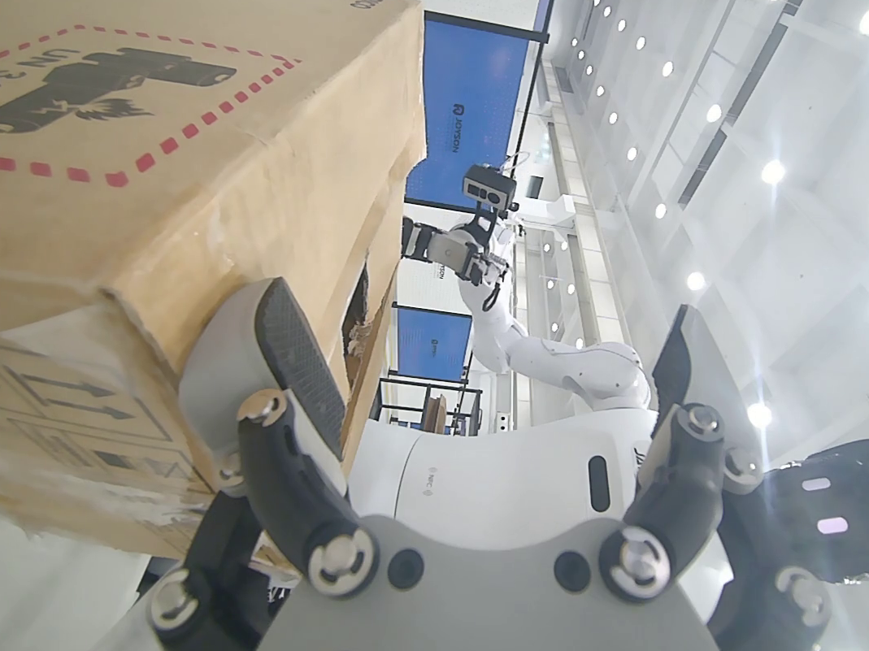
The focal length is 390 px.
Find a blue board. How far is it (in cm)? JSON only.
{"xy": [472, 69], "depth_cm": 280.2}
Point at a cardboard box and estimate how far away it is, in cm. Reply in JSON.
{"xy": [202, 128], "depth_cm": 9.4}
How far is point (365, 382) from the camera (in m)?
0.31
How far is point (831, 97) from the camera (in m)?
3.78
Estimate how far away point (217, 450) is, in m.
0.08
